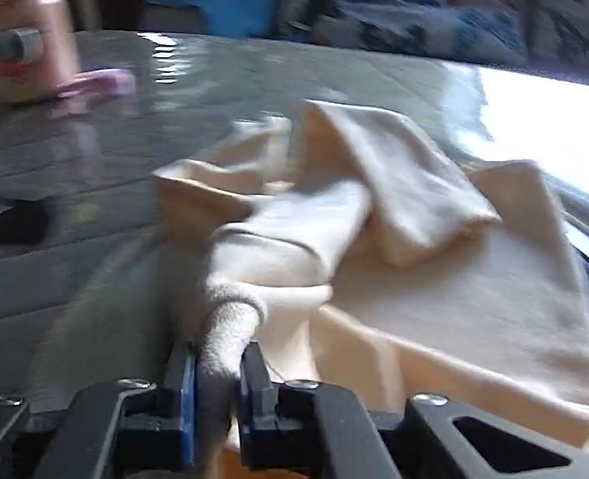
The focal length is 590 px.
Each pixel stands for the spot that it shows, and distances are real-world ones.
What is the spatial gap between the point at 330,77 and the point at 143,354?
0.342m

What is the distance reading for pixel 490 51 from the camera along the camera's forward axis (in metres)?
1.463

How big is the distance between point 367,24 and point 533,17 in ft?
1.639

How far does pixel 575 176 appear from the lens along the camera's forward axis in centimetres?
35.3

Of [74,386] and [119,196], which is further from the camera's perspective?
[119,196]

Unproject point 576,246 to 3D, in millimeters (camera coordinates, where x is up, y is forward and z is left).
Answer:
(-5, 297, -156)

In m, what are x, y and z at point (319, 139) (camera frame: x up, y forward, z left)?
(0.051, 0.297, -0.013)

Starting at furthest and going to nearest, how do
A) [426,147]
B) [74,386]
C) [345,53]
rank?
[345,53] > [426,147] > [74,386]

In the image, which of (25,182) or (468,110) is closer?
(25,182)

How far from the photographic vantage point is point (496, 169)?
1.013 feet

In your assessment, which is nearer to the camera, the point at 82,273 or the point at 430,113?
the point at 82,273

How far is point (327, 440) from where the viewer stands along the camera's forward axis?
0.079m

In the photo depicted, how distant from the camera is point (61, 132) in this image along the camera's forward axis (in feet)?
1.454

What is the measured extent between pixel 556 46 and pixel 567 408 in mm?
1599

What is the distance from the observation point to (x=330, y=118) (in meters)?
0.295

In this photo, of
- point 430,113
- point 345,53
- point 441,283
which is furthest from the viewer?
point 345,53

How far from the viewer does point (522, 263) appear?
27.2 centimetres

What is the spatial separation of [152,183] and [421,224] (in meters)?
0.179

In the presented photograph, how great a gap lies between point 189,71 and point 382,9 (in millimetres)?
1220

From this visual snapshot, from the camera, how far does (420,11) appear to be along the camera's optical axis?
1.549 m

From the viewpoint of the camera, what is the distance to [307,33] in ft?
5.437

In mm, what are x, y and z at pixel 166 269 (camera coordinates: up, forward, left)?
(-15, 284, 62)

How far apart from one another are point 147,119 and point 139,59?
0.166 metres
